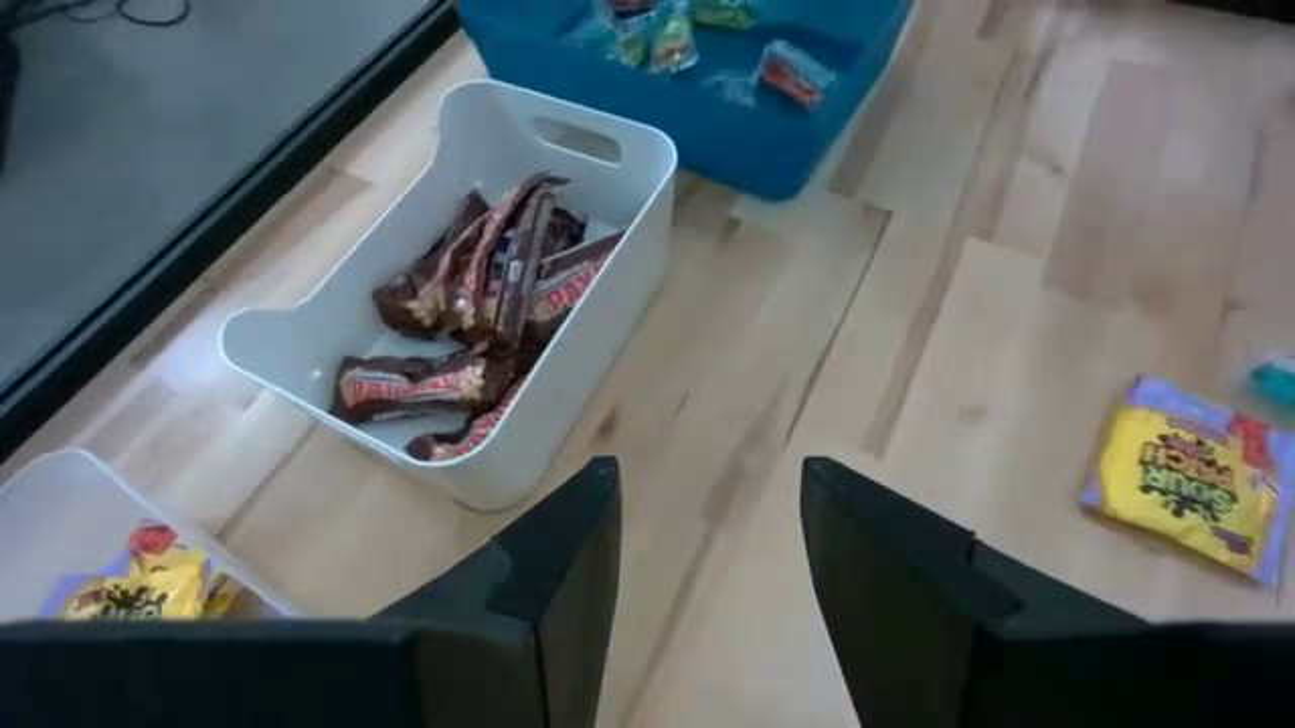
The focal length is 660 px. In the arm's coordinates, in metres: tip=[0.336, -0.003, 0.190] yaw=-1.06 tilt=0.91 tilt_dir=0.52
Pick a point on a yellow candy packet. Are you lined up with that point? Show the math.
Yellow candy packet: pixel (1194, 474)
Going straight down, the gripper lands at: (688, 663)
Error right in the picture ≈ 0.227 m
Error up in the picture ≈ 0.072 m
Picture right, in the arm's axes = (cos(yaw), sin(yaw)) = (cos(-1.06), sin(-1.06)) = (0.489, -0.872)
Picture up, in the arm's axes = (-sin(yaw), cos(yaw)) = (0.872, 0.489)
Move = error right × picture right + error up × picture up = 0.227 × (0.489, -0.872) + 0.072 × (0.872, 0.489) = (0.174, -0.163) m
Target = tip + move = (0.336, -0.003) + (0.174, -0.163) = (0.510, -0.166) m
Distance to move = √(0.174² + (-0.163)²) = 0.238 m
Lined up (within 0.02 m)? 0.238 ≥ 0.02, so no
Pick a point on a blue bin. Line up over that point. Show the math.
Blue bin: pixel (753, 148)
Going straight down, the gripper lands at: (688, 663)
Error right in the picture ≈ 0.044 m
Error up in the picture ≈ 0.260 m
Picture right, in the arm's axes = (cos(yaw), sin(yaw)) = (cos(-1.06), sin(-1.06)) = (0.489, -0.872)
Picture up, in the arm's axes = (-sin(yaw), cos(yaw)) = (0.872, 0.489)
Move = error right × picture right + error up × picture up = 0.044 × (0.489, -0.872) + 0.260 × (0.872, 0.489) = (0.248, 0.089) m
Target = tip + move = (0.336, -0.003) + (0.248, 0.089) = (0.584, 0.086) m
Distance to move = √(0.248² + 0.089²) = 0.263 m
Lined up already (within 0.02 m)? 0.263 ≥ 0.02, so no
